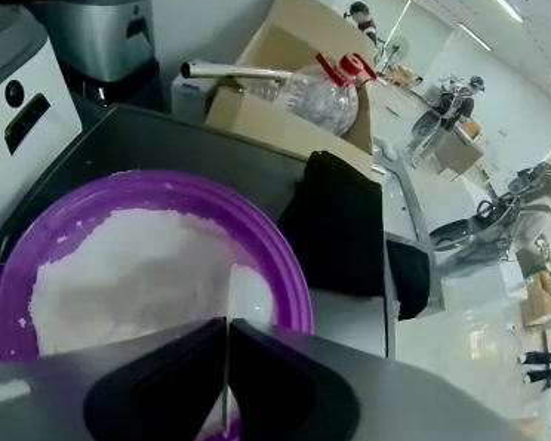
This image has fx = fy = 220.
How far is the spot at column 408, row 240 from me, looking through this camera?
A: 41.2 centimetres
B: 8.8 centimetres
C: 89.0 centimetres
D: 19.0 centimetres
C: 89.0 centimetres
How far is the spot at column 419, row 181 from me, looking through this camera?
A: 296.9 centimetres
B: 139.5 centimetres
A: 296.9 centimetres
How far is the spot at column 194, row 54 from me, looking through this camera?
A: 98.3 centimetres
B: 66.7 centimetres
A: 98.3 centimetres
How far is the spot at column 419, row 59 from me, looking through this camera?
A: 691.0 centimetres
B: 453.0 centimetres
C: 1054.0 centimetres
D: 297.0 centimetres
B: 453.0 centimetres
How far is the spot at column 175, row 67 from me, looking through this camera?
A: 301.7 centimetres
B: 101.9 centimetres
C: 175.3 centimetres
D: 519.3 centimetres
B: 101.9 centimetres
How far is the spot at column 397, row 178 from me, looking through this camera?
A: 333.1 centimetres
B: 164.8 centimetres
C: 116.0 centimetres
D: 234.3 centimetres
C: 116.0 centimetres
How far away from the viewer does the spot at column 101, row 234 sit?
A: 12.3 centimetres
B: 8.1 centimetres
A: 12.3 centimetres
